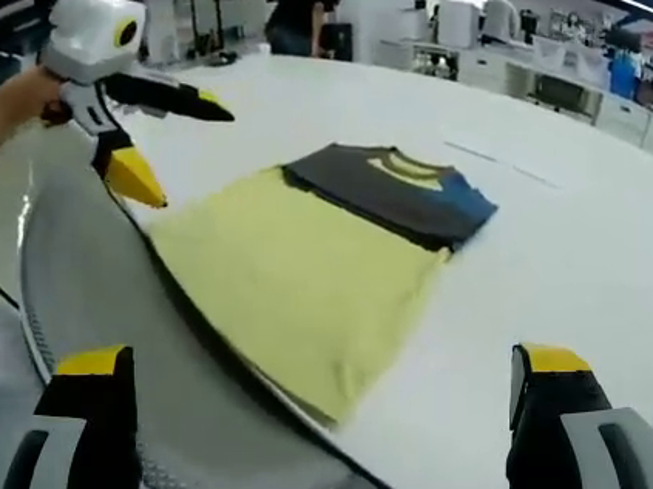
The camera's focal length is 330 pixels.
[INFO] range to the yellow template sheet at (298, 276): 364 mm
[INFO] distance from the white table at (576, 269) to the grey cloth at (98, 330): 596 mm
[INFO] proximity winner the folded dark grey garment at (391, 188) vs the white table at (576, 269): The white table
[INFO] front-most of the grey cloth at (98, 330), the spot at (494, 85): The grey cloth at (98, 330)
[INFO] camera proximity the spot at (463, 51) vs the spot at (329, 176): The spot at (329, 176)
